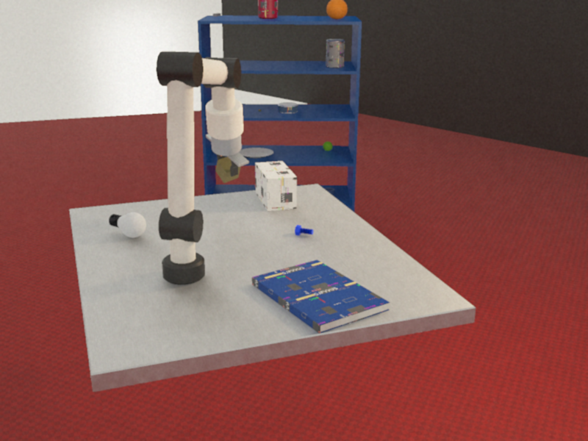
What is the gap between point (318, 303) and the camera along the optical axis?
1088 millimetres

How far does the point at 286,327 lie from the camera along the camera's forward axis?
104.6 cm

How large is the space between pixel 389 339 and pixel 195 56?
4.674ft

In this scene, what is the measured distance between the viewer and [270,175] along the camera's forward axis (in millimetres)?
1538

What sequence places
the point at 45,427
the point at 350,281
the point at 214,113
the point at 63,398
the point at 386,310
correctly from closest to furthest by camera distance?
the point at 386,310
the point at 350,281
the point at 214,113
the point at 45,427
the point at 63,398

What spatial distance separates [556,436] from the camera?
180.5 cm

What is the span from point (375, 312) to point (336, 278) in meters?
0.118

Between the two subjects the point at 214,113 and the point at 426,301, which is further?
the point at 214,113

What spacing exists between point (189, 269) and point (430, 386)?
1.103 m

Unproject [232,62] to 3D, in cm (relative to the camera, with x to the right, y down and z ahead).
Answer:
(-11.4, -29.3, 127.2)

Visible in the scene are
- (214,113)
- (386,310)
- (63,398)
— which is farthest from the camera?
(63,398)

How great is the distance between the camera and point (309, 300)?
3.608 ft

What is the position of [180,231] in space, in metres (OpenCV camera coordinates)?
(-0.191, 0.018, 1.153)

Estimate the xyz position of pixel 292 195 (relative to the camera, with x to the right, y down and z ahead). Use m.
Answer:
(-0.002, -0.056, 1.542)

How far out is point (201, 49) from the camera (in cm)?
269.0

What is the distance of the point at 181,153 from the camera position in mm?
1131

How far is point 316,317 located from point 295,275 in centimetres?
15.4

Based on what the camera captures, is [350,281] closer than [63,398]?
Yes

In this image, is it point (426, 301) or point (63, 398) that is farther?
point (63, 398)

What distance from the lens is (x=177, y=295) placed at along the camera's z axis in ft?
3.761

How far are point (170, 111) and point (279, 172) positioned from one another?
477mm

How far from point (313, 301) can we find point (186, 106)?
37.9 cm

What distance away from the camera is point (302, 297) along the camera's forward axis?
3.640ft
